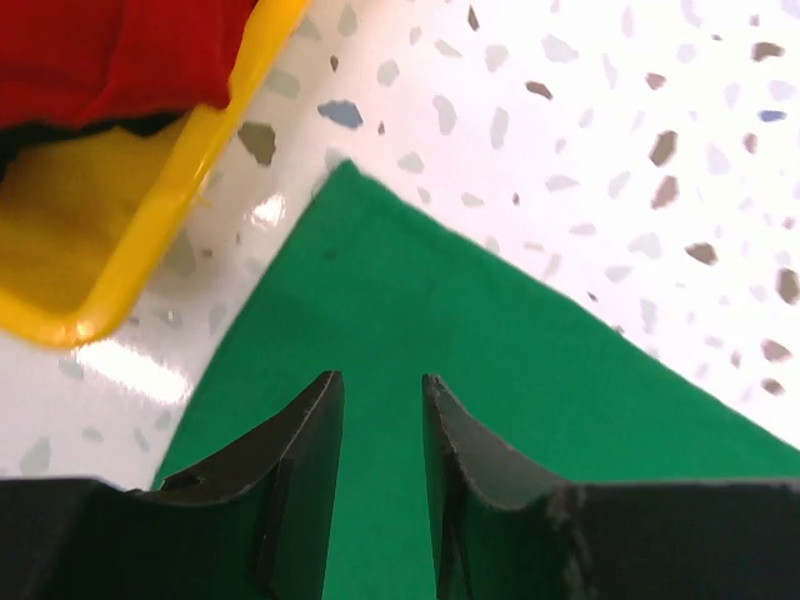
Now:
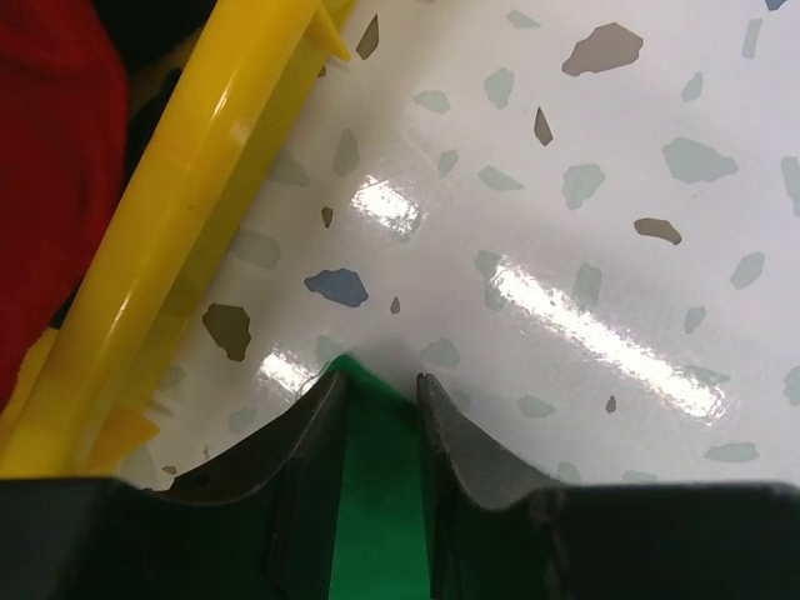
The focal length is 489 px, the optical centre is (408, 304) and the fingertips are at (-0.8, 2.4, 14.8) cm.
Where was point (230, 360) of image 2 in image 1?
[259, 164]
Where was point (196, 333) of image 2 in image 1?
[232, 143]
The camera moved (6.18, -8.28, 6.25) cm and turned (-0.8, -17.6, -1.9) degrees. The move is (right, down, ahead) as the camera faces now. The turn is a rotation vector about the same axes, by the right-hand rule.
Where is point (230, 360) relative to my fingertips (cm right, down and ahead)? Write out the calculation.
In image 1: (259, 164)
Lens distortion: small
With the camera's turn undone = (259, 164) rotated by (0.8, 17.6, 1.9) degrees = (418, 160)
Parallax in y = 160 − 360 = -200 px
Pixels from centre = 160 − 304 = -144 px
Depth = (focal length × move down − pixels from centre × move ahead) / parallax = (489 × (-8.28) − (-144) × 6.25) / (-200) = (-4048.92 − (-900)) / (-200) = -3148.92 / (-200) = 15.7 cm
Right of the camera = (x − centre x) × depth / focal length = (230 − 408) × 15.7 / 489 = -5.7 cm
Down from the camera = (y − centre y) × depth / focal length = (360 − 304) × 15.7 / 489 = 1.8 cm
From the fingertips = (right, down, depth) − fingertips = (-5.7, 1.8, 15.7) − (-0.8, 2.4, 14.8) = (-4.9, -0.6, 0.9) cm
Would closing now pinch that exact spot? maybe
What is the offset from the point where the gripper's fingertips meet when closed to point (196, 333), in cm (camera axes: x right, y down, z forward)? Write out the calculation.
In image 1: (232, 143)
Lens distortion: small
With the camera's turn undone = (232, 143) rotated by (0.8, 17.6, 1.9) degrees = (394, 142)
Parallax in x = 394 − 196 = 198 px
Pixels from centre = 394 − 408 = -14 px
Depth = (focal length × move right − pixels from centre × move ahead) / parallax = (489 × 6.18 − (-14) × 6.25) / 198 = (3022.02 − (-87.5)) / 198 = 3109.52 / 198 = 15.7 cm
Right of the camera = (x − centre x) × depth / focal length = (196 − 408) × 15.7 / 489 = -6.8 cm
Down from the camera = (y − centre y) × depth / focal length = (333 − 304) × 15.7 / 489 = 0.9 cm
From the fingertips = (right, down, depth) − fingertips = (-6.8, 0.9, 15.7) − (-0.8, 2.4, 14.8) = (-6.0, -1.5, 0.9) cm
Would closing now pinch that exact spot? no
